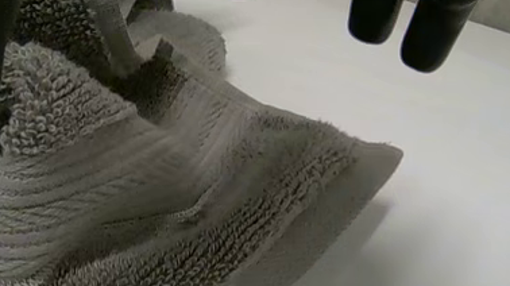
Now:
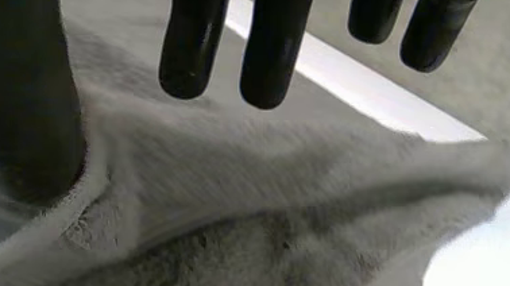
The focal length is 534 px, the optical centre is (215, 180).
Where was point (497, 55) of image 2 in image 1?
out of view
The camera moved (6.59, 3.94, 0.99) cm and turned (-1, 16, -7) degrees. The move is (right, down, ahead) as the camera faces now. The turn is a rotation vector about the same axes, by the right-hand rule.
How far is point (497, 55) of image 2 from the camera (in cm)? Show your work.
Same point in image 1: out of view, so can't triangulate
Estimated depth ~ 58.3 cm
